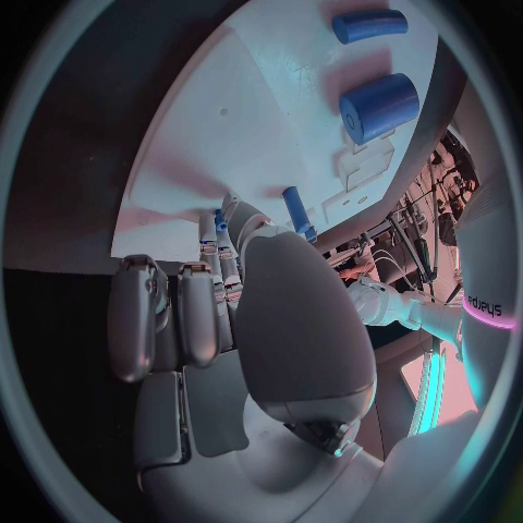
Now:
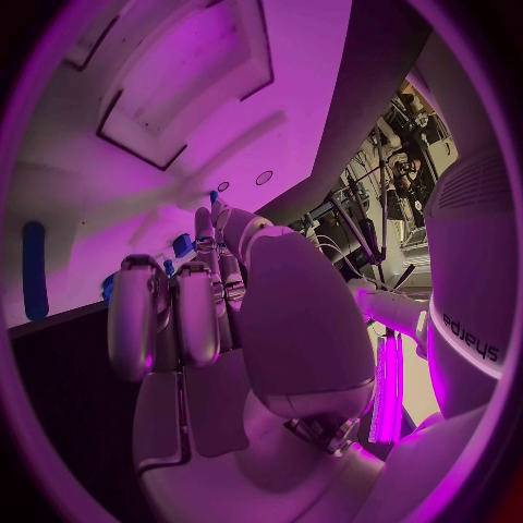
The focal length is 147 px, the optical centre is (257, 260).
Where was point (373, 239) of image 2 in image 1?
[426, 257]
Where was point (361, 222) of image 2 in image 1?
[416, 242]
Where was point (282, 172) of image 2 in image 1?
[369, 197]
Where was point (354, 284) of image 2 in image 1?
[406, 295]
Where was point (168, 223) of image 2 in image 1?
[312, 216]
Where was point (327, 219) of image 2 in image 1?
[383, 239]
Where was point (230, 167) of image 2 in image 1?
[353, 193]
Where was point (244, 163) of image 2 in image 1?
[358, 192]
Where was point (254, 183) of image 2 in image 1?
[356, 202]
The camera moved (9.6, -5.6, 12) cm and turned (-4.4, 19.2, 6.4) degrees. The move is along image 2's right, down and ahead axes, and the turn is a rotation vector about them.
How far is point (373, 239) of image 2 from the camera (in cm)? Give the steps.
Match in image 1: (426, 257)
Lens distortion: too large to triangulate
Estimated depth ≈ 56.2 cm
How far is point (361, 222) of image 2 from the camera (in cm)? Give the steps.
Match in image 1: (416, 242)
Lens distortion: too large to triangulate
Estimated depth ≈ 63.1 cm
